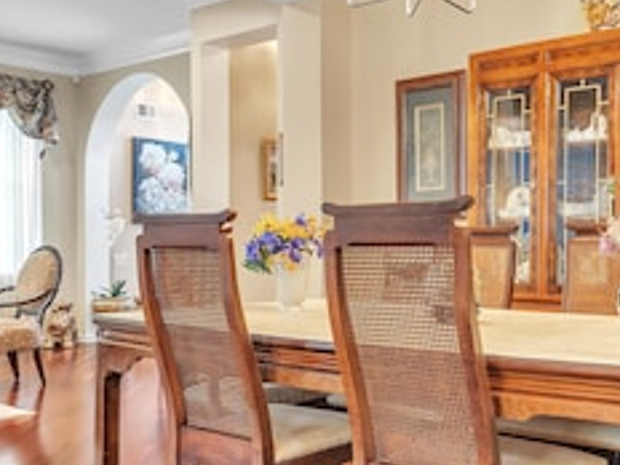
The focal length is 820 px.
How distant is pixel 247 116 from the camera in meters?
6.17

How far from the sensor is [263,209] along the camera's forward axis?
6.22m

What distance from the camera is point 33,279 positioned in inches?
262

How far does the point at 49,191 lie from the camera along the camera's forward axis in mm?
8552

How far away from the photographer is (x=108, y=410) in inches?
112

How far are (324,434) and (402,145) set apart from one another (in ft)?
9.29

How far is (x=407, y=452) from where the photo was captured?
1847mm

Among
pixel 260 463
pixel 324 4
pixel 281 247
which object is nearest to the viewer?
pixel 260 463

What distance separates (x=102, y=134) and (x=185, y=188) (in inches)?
50.0

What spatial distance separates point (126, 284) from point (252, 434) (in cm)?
684

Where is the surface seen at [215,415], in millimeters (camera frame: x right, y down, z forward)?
(-258, 517, 2325)

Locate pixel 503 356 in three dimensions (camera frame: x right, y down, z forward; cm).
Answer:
(42, 27, 171)

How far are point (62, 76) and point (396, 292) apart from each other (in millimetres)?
7598

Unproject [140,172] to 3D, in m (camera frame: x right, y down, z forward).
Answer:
(-1.81, -0.65, 9.14)

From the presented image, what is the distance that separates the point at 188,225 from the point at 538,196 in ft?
7.67

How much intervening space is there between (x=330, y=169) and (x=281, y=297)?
2.30 meters

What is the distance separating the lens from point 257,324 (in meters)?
2.49

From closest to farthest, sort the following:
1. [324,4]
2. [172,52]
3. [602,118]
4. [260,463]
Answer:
[260,463] → [602,118] → [324,4] → [172,52]

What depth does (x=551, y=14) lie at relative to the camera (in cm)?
429

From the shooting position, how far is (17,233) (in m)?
8.33

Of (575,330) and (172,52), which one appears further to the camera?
(172,52)

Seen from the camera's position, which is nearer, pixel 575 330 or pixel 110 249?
pixel 575 330

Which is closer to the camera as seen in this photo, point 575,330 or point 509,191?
point 575,330
